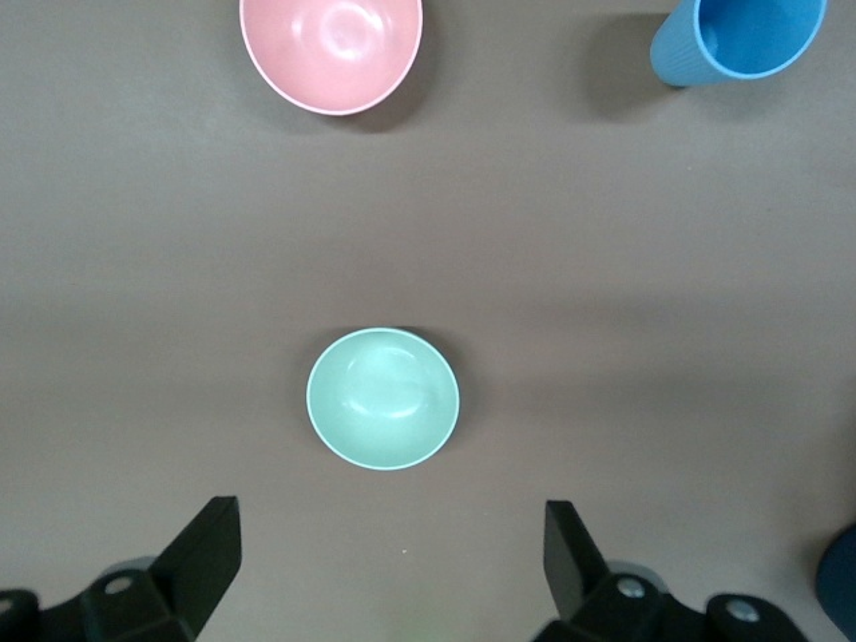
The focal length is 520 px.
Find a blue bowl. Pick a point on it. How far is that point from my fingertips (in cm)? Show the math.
Where the fingertips would meet: at (397, 511), depth ≈ 16.4 cm
Blue bowl: at (381, 391), depth ≈ 50.5 cm
Forward = object depth − fingertip depth = 50.5 − 16.4 = 34.1 cm
Right of the fingertips ≈ -3.7 cm
Down from the fingertips ≈ 0.7 cm
Straight-line distance = √(forward² + right² + down²) = √(34.1² + (-3.7)² + 0.7²) = 34.3 cm
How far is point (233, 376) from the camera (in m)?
0.508
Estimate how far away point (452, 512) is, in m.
0.545
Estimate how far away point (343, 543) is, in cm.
55.6
